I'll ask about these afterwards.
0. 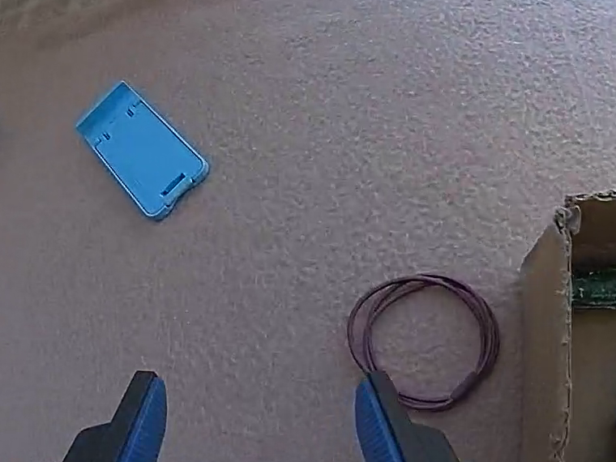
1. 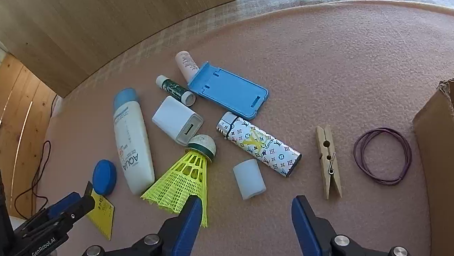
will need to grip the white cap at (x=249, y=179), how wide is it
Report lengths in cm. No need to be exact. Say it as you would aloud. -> Two centimetres
